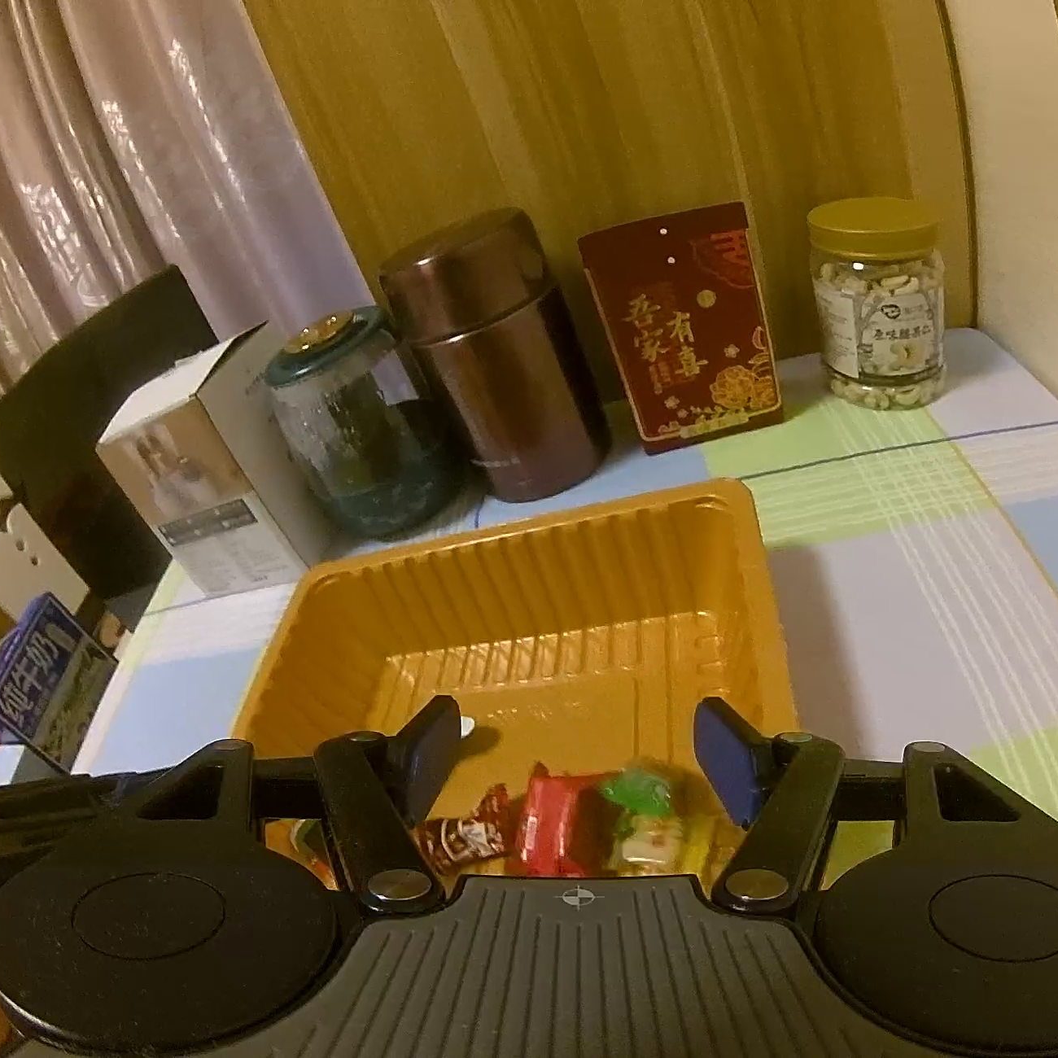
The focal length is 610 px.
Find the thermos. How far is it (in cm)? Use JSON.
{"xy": [497, 358], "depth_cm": 37.9}
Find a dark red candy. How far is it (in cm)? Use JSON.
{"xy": [465, 834], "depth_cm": 25.2}
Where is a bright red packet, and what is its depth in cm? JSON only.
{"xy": [550, 822], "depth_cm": 23.1}
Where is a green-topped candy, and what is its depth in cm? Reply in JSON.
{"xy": [644, 804], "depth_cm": 23.8}
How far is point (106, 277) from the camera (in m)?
1.07
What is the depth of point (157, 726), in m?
0.39
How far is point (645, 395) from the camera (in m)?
0.41
